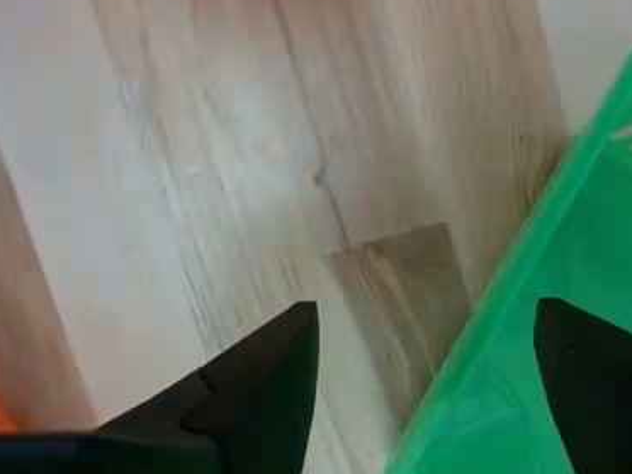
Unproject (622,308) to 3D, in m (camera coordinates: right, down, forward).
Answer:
(0.098, 0.023, 0.166)

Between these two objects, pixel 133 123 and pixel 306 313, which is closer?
pixel 306 313

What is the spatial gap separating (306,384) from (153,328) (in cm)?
10.6

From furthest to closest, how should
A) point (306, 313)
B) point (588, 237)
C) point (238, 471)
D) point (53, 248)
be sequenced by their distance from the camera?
1. point (53, 248)
2. point (588, 237)
3. point (306, 313)
4. point (238, 471)

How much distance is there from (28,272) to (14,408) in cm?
4.7

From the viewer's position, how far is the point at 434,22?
0.165m

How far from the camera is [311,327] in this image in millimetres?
96

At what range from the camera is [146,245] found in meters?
0.184

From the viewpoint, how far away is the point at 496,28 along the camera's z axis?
16.3 cm

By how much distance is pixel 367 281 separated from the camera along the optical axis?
0.579 ft

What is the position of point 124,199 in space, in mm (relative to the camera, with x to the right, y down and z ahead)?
(-61, -12, 183)

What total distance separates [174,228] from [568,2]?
0.142 metres

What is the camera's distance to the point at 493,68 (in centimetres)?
16.4

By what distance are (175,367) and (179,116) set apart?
82mm

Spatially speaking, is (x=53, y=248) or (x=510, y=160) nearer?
(x=510, y=160)

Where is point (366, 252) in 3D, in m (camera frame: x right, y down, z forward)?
(0.016, 0.005, 0.176)

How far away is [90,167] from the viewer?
184 millimetres

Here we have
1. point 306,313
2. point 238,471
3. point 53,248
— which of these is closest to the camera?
point 238,471

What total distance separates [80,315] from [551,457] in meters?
0.162

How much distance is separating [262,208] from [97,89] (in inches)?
2.52

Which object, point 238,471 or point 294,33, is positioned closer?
point 238,471

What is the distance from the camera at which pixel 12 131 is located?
18.6 centimetres

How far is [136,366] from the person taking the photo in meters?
0.189
